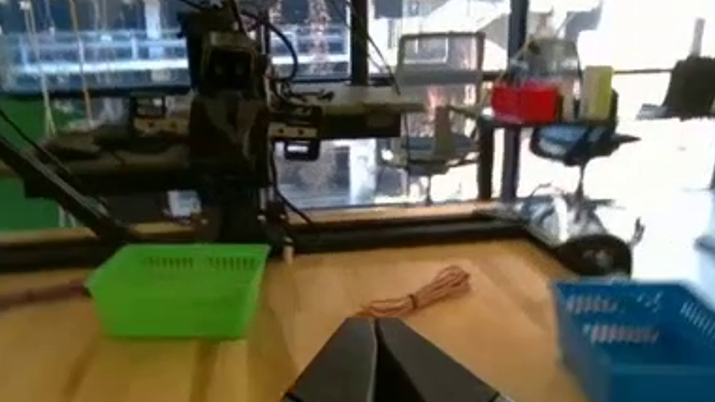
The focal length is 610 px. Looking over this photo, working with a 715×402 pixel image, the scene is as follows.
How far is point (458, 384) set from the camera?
0.076 meters

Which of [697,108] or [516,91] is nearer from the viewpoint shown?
[516,91]

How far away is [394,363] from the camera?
0.277 ft

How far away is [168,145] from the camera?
3.861 ft

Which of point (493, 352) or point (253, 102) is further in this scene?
point (253, 102)

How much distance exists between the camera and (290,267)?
72.2 centimetres

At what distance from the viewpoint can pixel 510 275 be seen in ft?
2.257

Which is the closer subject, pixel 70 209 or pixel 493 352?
pixel 493 352

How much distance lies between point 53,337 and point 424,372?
0.559 m

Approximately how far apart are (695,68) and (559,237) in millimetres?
2271

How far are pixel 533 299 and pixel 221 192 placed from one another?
38.5cm

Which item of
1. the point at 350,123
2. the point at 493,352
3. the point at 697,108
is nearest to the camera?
the point at 493,352

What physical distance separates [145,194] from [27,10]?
2605 mm

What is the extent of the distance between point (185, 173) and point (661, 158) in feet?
11.826

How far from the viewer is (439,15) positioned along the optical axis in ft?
11.818

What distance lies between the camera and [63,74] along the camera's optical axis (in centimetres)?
318.4

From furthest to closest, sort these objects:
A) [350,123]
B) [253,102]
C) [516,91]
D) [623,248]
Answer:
1. [516,91]
2. [350,123]
3. [623,248]
4. [253,102]

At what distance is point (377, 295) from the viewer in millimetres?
638

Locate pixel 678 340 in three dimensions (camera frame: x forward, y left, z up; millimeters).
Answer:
(502, -259, -114)

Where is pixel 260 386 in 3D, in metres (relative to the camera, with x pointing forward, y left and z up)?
(0.465, 0.076, -0.145)

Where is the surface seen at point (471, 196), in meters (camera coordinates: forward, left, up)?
(3.209, -0.583, 0.020)

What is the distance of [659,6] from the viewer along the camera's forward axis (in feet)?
12.348

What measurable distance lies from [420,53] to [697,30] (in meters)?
1.801
